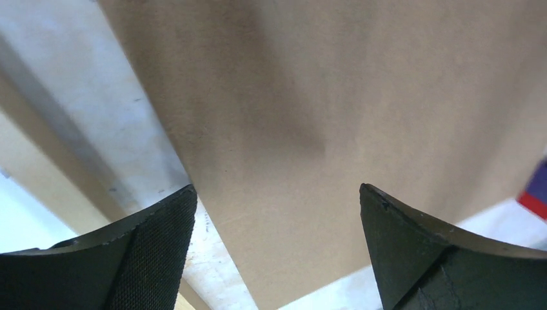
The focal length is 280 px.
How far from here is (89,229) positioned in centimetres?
14.0

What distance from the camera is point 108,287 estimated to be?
7.0cm

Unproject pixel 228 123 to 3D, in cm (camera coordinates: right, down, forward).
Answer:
(-2.4, -1.5, 13.3)

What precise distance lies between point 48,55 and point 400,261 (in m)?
0.143

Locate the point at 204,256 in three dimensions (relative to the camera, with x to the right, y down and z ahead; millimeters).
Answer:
(-48, 65, 180)

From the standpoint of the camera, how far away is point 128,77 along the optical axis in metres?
0.107

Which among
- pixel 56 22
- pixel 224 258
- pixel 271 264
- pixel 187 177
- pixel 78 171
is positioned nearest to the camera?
pixel 56 22

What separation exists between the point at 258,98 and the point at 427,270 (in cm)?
9.5

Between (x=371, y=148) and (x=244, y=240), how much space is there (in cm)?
10.2

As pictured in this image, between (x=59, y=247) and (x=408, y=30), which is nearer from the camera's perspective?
(x=59, y=247)

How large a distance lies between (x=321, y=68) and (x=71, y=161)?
4.70 inches

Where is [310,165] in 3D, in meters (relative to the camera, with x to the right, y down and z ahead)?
(0.019, 0.006, 0.167)

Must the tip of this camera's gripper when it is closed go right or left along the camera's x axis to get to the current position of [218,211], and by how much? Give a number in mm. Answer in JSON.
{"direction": "left", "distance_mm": 35}

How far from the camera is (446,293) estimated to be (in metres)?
0.072

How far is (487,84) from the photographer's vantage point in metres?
0.182

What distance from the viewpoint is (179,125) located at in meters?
0.126

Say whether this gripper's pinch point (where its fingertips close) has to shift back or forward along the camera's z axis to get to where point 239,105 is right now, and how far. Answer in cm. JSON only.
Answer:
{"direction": "back", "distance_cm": 1.9}

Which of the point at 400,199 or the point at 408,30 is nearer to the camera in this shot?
the point at 408,30

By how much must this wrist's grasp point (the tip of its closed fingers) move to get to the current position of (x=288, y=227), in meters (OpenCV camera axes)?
(0.007, 0.031, 0.044)

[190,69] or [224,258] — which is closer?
[190,69]

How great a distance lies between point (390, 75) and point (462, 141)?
0.335 ft

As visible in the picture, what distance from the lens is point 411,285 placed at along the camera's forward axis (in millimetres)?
91

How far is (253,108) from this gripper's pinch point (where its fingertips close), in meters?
0.046

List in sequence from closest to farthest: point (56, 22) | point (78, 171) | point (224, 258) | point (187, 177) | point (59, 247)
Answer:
point (59, 247) → point (56, 22) → point (78, 171) → point (187, 177) → point (224, 258)

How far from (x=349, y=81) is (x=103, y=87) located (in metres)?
0.111

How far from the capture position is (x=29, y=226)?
0.129 m

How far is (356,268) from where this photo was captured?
26.5 cm
